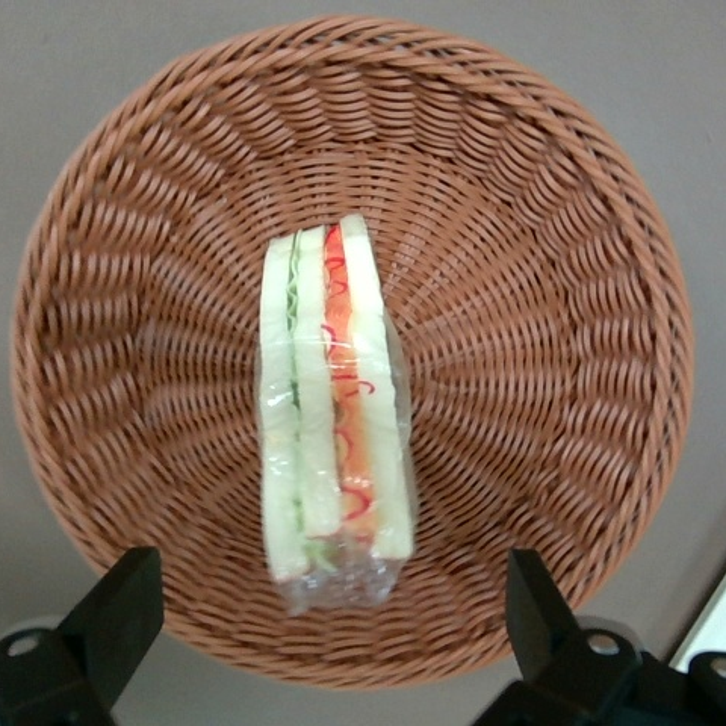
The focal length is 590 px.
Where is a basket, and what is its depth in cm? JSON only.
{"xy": [531, 273], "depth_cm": 28.0}
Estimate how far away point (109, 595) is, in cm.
12.3
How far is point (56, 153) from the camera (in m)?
0.289
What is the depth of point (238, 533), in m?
0.311
